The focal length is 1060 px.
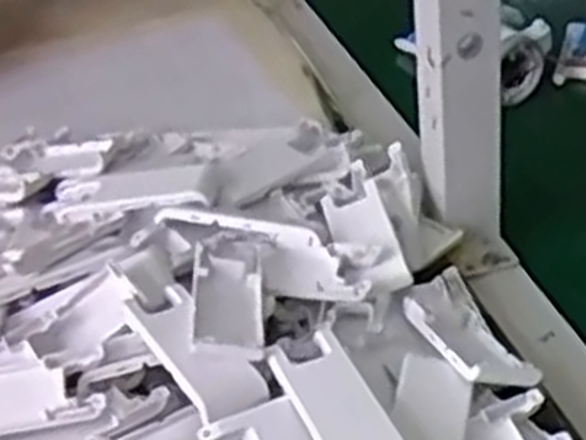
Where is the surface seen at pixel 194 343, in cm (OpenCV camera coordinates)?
(-5.0, 6.3, 54.1)

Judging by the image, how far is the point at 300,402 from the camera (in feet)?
1.78

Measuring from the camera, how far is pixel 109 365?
56.7 centimetres

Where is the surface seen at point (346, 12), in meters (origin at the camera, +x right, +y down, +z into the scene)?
(0.082, -0.313, 1.627)

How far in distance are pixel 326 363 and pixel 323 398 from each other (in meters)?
0.02

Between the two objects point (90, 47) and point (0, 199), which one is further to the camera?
point (90, 47)

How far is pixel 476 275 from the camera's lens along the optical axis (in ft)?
2.20

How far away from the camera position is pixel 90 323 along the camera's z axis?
0.60m

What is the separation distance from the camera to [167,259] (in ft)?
2.09

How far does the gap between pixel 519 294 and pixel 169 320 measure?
22.4cm

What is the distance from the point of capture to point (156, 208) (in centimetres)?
65.8

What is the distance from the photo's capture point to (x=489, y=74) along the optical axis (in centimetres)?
65.1

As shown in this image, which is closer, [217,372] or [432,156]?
[217,372]

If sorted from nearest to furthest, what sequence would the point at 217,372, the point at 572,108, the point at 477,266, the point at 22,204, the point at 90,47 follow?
the point at 217,372
the point at 477,266
the point at 22,204
the point at 572,108
the point at 90,47

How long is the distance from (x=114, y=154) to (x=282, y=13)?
359 mm

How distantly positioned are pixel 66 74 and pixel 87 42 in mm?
65

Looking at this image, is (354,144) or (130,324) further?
(354,144)

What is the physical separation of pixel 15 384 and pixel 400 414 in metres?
0.21

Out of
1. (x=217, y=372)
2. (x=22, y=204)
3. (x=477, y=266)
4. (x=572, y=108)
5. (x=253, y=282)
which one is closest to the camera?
(x=217, y=372)

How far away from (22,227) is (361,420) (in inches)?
11.83

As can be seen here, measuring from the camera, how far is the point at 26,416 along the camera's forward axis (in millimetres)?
549

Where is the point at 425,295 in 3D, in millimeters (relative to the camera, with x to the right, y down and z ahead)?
(78, 45, 624)

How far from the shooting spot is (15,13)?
1022mm
